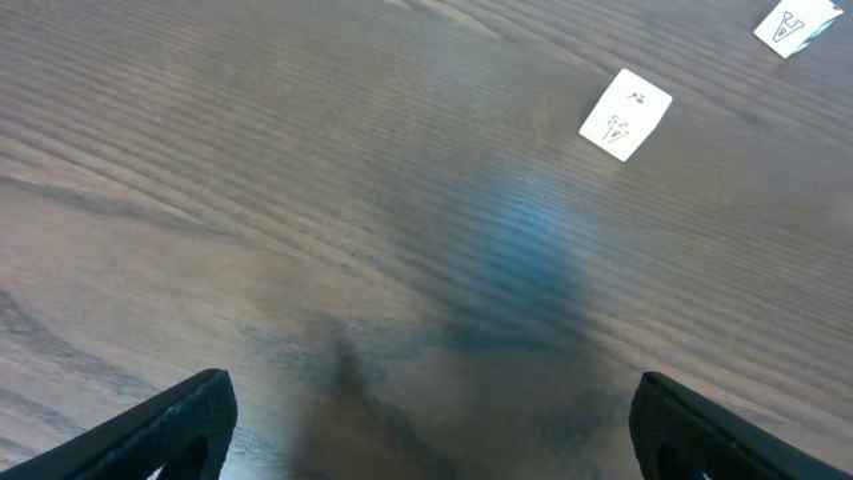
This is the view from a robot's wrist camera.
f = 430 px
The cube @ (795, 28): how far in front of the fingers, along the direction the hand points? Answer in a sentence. To be level with the cube @ (795, 28), the gripper must still advance 26.0 centimeters.
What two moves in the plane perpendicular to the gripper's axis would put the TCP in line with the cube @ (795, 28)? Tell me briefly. The gripper should go 25.1 centimeters right and 7.3 centimeters up.
